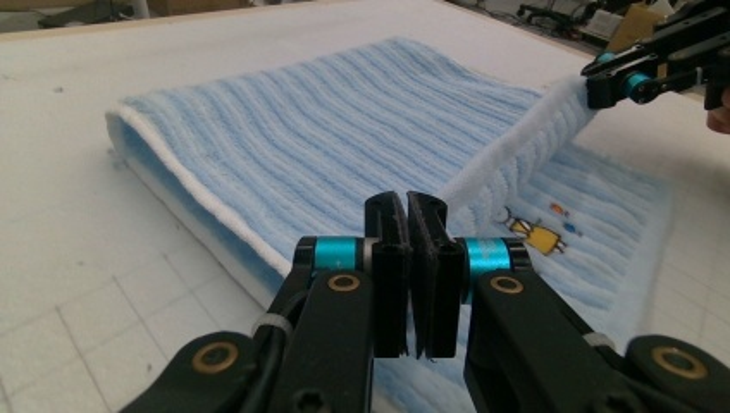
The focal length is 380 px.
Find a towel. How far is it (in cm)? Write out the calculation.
Position in the image: (264, 150)
Edges: (117, 150), (668, 203)
Apparent span = sqrt((668 - 117)^2 + (203 - 150)^2) = 554 px
Real span ≈ 34.6 cm
Depth = focal length * real span / apparent span = 380 * 34.6 / 554 = 23.7 cm
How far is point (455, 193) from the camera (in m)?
0.168
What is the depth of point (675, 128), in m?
0.354
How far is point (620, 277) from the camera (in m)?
0.195
